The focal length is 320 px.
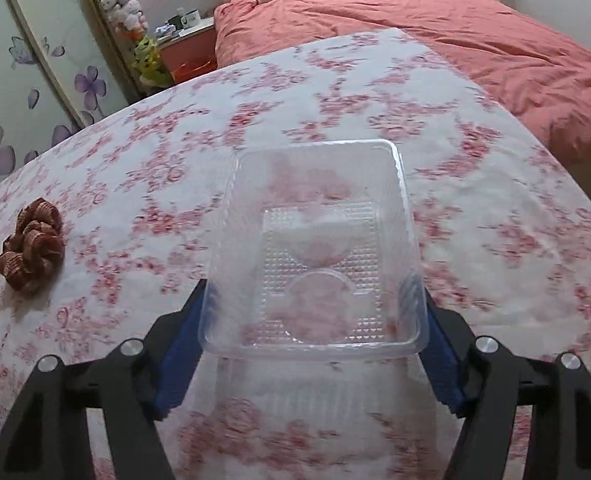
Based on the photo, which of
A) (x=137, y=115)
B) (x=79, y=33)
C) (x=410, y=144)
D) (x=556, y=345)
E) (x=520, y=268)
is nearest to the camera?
(x=556, y=345)

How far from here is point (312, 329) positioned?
4.89 inches

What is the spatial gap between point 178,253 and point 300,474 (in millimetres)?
131

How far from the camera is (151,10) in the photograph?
63.05 inches

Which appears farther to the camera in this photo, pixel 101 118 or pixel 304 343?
pixel 101 118

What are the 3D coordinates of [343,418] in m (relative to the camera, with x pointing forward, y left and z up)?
(0.107, -0.017, -0.070)

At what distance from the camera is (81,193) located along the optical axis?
9.49 inches

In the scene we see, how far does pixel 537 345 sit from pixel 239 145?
0.22 meters

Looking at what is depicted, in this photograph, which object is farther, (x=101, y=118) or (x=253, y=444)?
(x=101, y=118)

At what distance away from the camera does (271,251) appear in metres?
0.14

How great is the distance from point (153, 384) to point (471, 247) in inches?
5.48

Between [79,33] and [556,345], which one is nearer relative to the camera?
[556,345]

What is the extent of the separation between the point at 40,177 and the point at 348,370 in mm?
408

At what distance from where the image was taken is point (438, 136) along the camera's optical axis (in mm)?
180

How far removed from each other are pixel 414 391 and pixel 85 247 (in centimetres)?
22.5

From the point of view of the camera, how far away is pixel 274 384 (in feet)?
0.40

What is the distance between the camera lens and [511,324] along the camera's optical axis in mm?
109

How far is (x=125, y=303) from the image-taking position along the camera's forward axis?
16.0 centimetres

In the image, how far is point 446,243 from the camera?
5.46 inches

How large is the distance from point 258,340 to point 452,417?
0.08 metres

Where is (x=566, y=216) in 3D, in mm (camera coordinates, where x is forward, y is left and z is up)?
(125, -147, 8)

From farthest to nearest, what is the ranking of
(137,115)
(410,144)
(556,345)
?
(137,115)
(410,144)
(556,345)

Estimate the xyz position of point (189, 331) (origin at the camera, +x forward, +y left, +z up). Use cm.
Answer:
(9.2, 3.3, -2.9)
